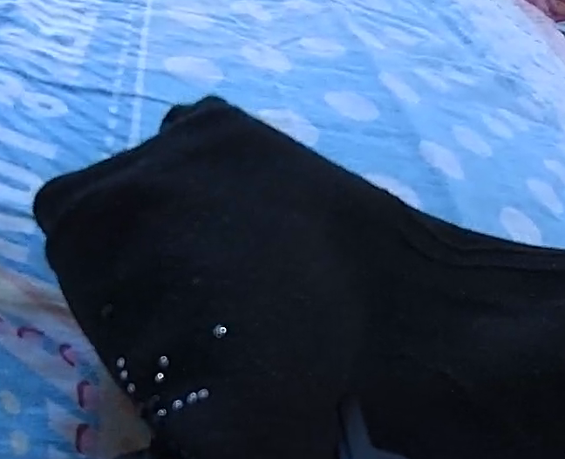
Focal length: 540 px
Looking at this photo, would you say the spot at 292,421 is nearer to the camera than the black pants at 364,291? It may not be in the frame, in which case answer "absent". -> yes
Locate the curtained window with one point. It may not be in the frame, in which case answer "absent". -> absent
